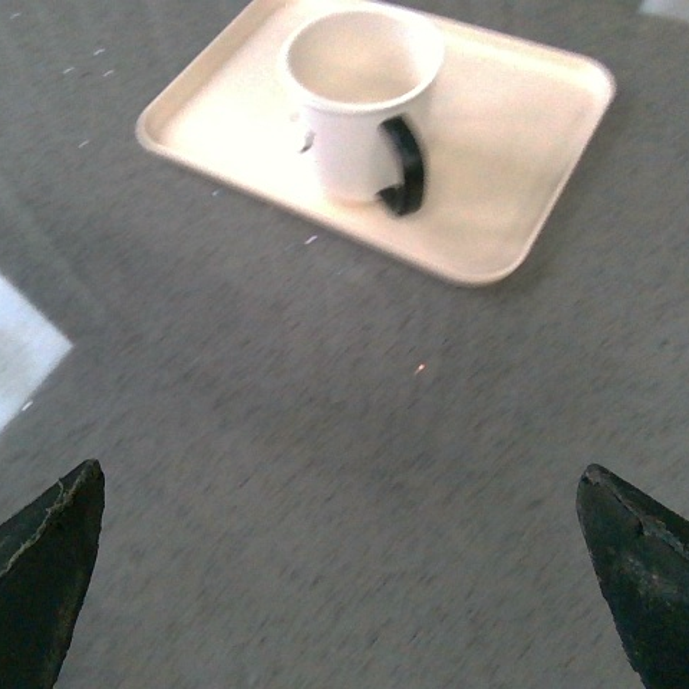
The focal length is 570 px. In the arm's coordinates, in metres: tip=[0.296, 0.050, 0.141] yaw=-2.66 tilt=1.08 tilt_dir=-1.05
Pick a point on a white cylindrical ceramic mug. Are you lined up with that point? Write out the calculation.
White cylindrical ceramic mug: at (359, 68)
Spot straight below the gripper: (338, 624)
Gap right in the picture ≈ 0.023 m
Gap up in the picture ≈ 0.329 m
Picture right, in the arm's axes = (cos(yaw), sin(yaw)) = (cos(-2.66), sin(-2.66)) = (-0.886, -0.463)
Picture up, in the arm's axes = (-sin(yaw), cos(yaw)) = (0.463, -0.886)
Move = gap right × picture right + gap up × picture up = 0.023 × (-0.886, -0.463) + 0.329 × (0.463, -0.886) = (0.132, -0.302) m
Goal = tip + move = (0.296, 0.050) + (0.132, -0.302) = (0.428, -0.252) m
Length of the move = √(0.132² + (-0.302)²) = 0.330 m
Lined up (within 0.02 m)? 0.330 ≥ 0.02, so no
